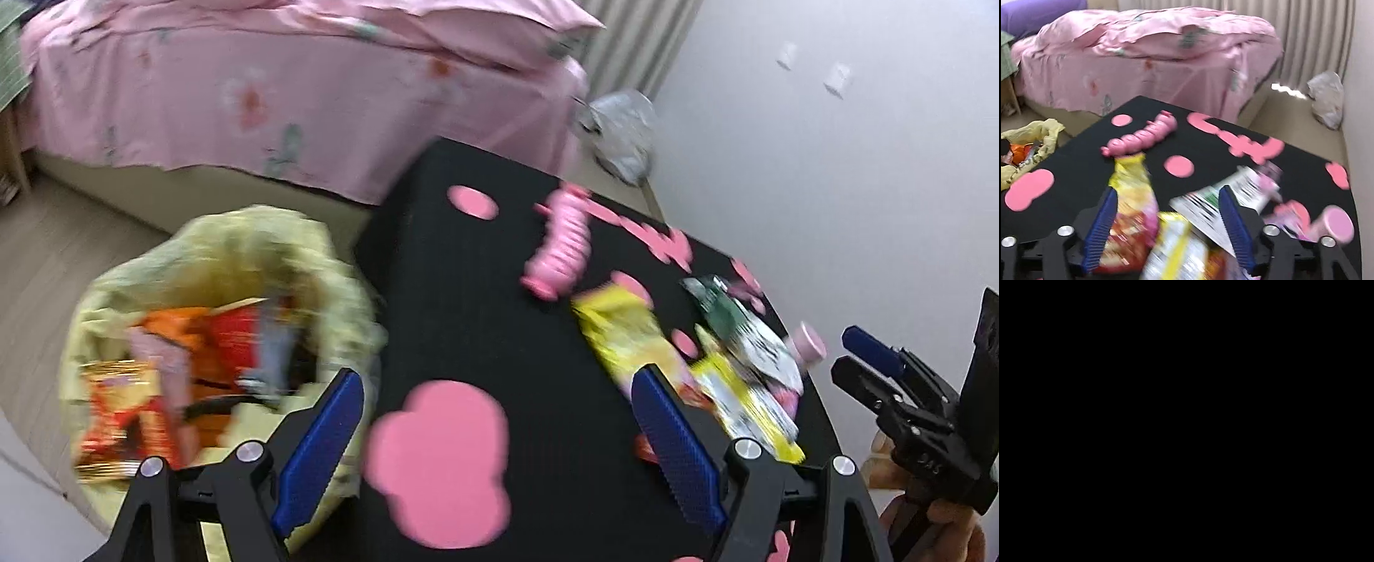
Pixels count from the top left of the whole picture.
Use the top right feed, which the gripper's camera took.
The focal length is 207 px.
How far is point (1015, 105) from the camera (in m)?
1.561
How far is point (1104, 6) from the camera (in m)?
2.102
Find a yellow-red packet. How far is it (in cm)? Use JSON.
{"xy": [1131, 208], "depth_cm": 23.8}
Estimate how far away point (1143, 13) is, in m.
0.878
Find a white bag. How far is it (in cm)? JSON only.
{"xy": [1328, 101], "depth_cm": 126.9}
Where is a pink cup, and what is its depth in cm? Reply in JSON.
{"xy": [1334, 225], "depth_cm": 15.9}
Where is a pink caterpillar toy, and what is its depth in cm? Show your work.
Location: (1141, 138)
Endpoints: (1136, 130), (1145, 149)
Span in the image = √((1145 − 1136)² + (149 − 130)²) = 21 px
Actual span ≈ 3.6 cm
Depth = focal length × actual span / span in the image = 207 × 3.6 / 21 = 35.5 cm
